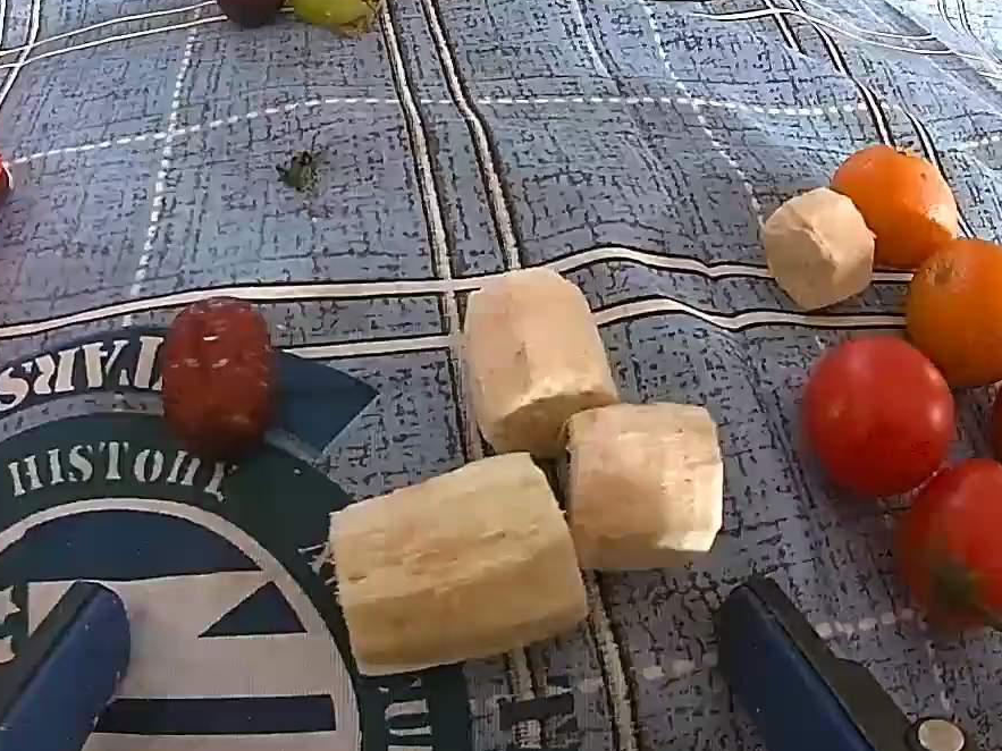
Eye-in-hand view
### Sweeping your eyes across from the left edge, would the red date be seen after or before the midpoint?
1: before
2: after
1

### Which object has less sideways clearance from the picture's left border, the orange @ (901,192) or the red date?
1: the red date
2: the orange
1

